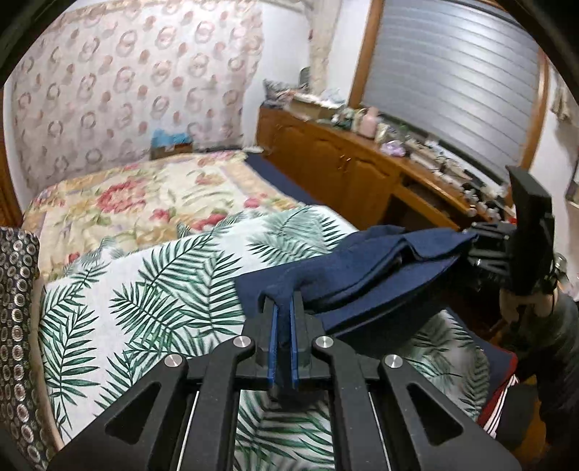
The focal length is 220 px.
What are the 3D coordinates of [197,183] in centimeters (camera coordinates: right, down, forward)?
(-37.3, -26.1, 88.6)

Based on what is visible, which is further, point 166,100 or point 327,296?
point 166,100

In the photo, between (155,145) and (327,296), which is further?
(155,145)

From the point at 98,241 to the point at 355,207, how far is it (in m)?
1.320

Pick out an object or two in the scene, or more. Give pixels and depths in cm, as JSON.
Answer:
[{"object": "dark navy knit garment", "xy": [362, 279], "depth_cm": 12.6}, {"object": "palm-leaf bedspread", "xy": [145, 290], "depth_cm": 21.2}]

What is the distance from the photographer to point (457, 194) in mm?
930

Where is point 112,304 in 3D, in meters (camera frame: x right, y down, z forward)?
(-0.187, 0.065, 0.185)

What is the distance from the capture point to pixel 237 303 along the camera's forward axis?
0.228m

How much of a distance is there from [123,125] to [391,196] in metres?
1.898

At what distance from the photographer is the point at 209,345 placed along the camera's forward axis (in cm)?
18.6

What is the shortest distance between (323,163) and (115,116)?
1.586 meters

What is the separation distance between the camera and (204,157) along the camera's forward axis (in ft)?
3.650

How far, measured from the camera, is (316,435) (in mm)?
138

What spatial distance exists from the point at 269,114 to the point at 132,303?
6.315 feet

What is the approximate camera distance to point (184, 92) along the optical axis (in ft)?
4.276

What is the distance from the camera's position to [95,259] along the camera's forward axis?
0.416m

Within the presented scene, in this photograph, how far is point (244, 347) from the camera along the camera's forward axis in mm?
71

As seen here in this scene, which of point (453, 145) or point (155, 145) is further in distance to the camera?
point (155, 145)
